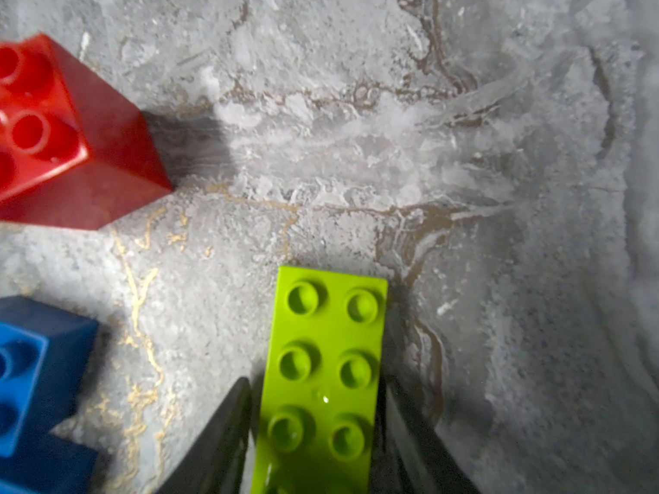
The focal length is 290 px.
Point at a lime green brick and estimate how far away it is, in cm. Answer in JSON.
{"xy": [330, 307], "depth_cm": 8.1}
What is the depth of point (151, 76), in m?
0.105
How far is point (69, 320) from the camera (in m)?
0.095
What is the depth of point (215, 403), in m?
0.099
